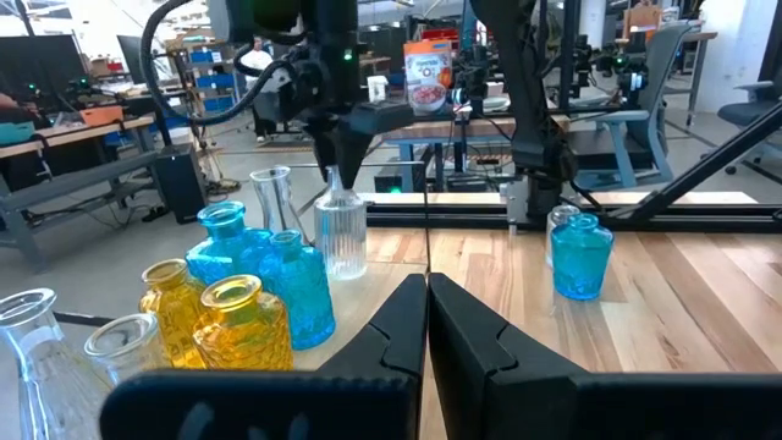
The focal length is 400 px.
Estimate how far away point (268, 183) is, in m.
0.463
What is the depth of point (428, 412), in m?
0.356
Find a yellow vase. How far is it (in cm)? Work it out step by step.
Location: (242, 336)
Opposite edges: (200, 322), (287, 322)
Size in the image = 287 - 200 = 87 px
Actual size ≈ 6.6 cm
Distance = focal length * actual size / size in the image = 400 * 6.6 / 87 = 30.3 cm
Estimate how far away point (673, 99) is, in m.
4.697
